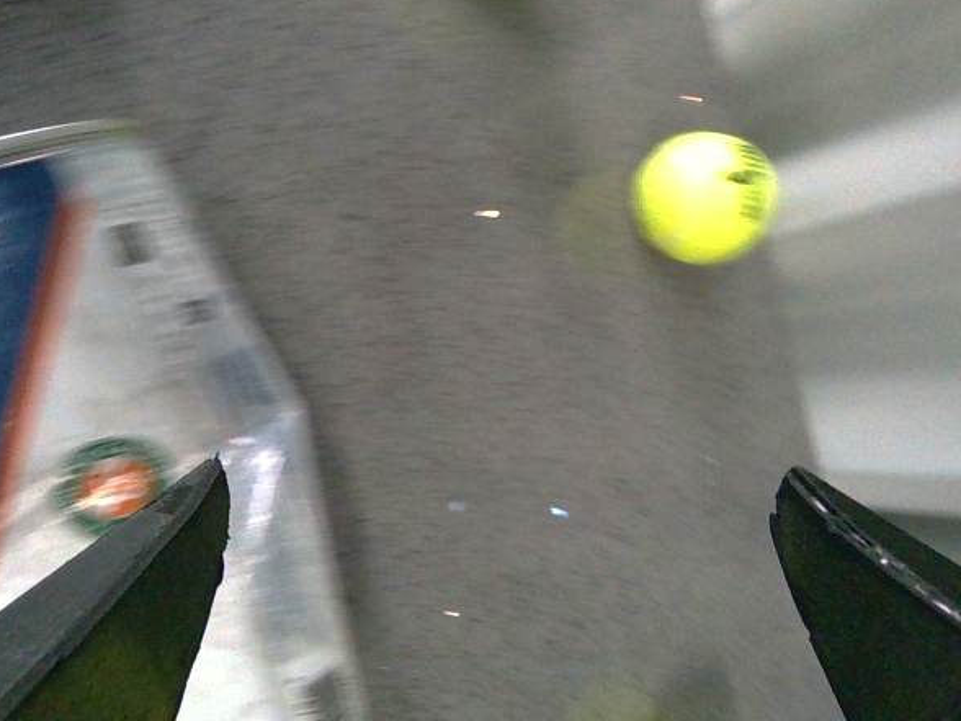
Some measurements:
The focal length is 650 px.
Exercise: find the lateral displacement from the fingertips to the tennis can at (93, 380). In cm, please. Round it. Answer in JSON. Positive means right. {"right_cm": -12}
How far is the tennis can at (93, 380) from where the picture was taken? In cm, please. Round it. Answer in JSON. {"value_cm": 21}
